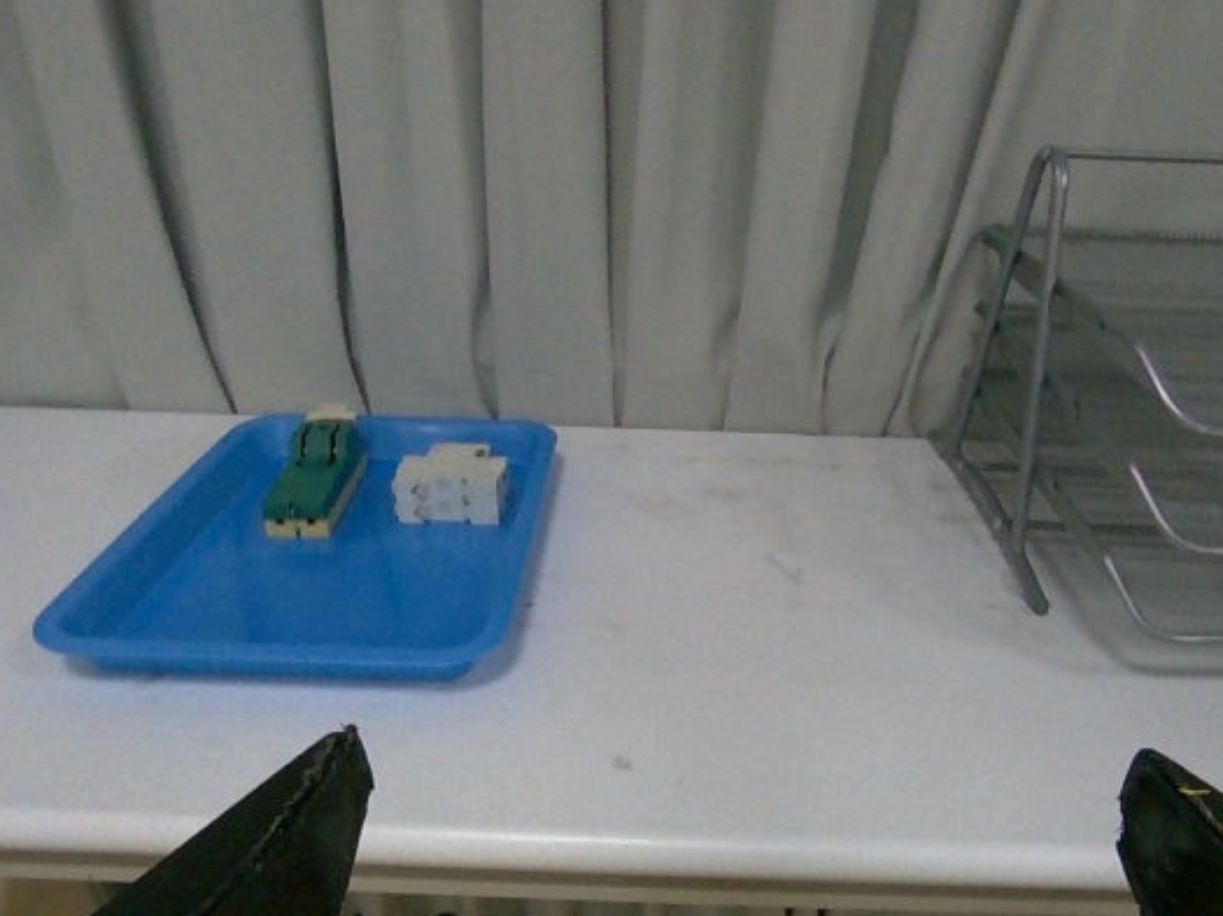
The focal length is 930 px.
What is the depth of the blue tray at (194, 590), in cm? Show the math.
Actual span: about 26.4 cm
Opposite edges: (115, 541), (529, 552)
Span in pixels = sqrt((529 - 115)^2 + (552 - 541)^2) = 414 px
Depth = focal length * actual span / span in pixels = 930 * 26.4 / 414 = 59.3 cm
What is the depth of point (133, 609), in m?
0.57
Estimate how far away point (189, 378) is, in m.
0.81
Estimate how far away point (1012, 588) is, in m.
0.62
